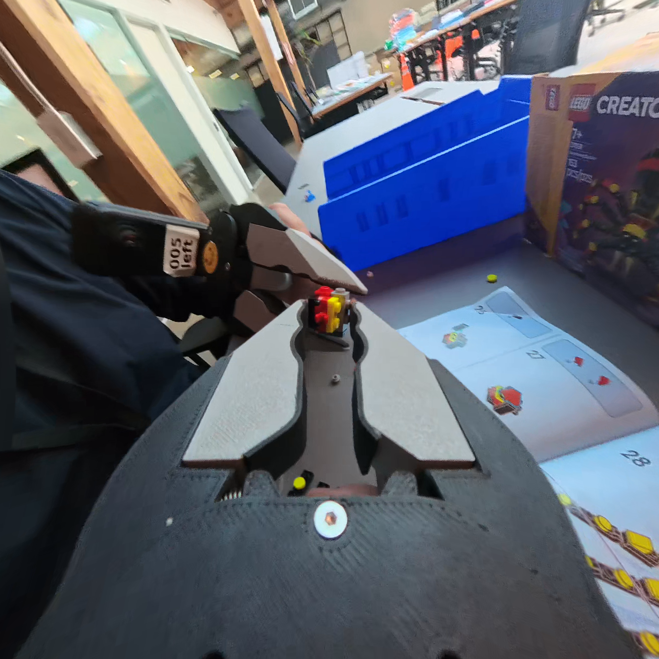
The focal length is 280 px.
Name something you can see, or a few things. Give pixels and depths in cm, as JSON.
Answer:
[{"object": "loose yellow stud", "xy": [492, 278], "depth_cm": 26.9}, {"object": "open instruction booklet", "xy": [528, 360], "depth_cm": 18.6}]

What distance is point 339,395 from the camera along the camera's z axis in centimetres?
24.8

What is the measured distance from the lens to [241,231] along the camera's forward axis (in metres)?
0.20

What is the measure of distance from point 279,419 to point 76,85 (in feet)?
3.65

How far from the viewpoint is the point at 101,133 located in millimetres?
769

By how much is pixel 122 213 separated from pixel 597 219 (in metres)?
0.32

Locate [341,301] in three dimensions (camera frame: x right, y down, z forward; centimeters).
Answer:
(0.6, -1.4, 13.6)

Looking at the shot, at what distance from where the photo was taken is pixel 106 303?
312 millimetres

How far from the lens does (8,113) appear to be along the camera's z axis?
252.0 cm

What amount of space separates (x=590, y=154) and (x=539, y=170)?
0.06 meters

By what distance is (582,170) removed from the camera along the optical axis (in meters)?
0.19

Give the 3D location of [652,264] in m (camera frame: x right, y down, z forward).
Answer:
(0.197, -0.040, 0.168)

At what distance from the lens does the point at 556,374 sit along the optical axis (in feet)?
0.57

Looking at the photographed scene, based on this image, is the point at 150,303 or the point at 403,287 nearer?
the point at 403,287

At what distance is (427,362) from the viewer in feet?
0.30

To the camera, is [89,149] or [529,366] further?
[89,149]

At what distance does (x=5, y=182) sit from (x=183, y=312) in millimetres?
228

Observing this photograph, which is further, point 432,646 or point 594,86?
point 594,86
